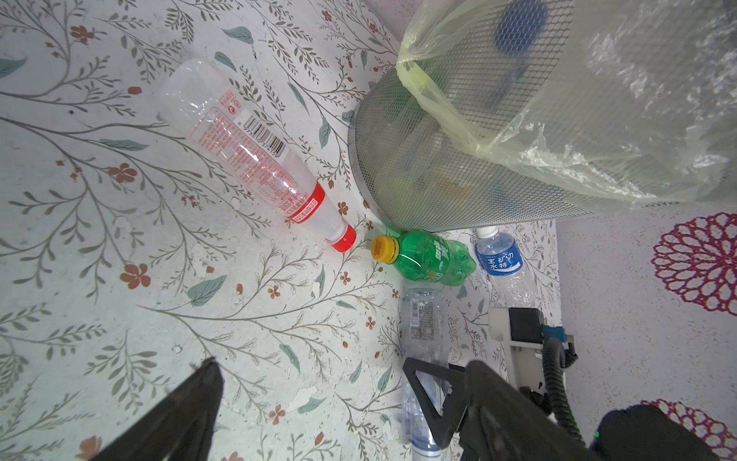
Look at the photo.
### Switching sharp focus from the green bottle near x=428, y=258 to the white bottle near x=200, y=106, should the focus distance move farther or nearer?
nearer

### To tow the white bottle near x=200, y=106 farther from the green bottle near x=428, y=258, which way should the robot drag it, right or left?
left

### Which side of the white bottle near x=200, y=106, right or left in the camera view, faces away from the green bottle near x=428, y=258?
left

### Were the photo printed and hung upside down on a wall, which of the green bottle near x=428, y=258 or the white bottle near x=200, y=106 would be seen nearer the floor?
the white bottle

